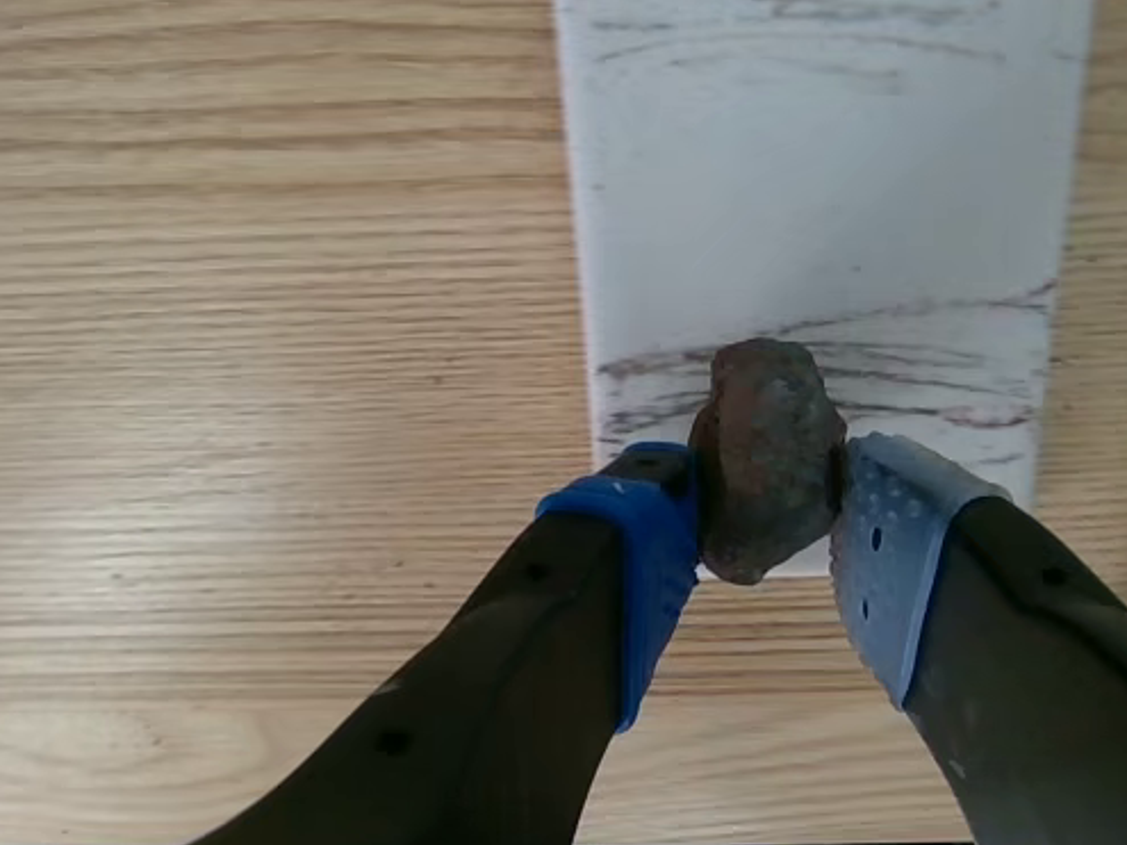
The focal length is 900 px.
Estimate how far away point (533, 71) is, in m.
0.113
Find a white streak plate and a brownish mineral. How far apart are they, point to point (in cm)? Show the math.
White streak plate: pixel (827, 165), depth ≈ 10.5 cm
Brownish mineral: pixel (766, 420), depth ≈ 12.5 cm
Offset across the image ≈ 2.9 cm
Depth offset = 12.5 − 10.5 = 2.0 cm
Total distance = √(offset across the image² + depth offset²) = √(2.9² + 2.0²) = 3.5 cm
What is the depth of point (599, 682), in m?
0.110
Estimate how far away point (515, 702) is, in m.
0.084
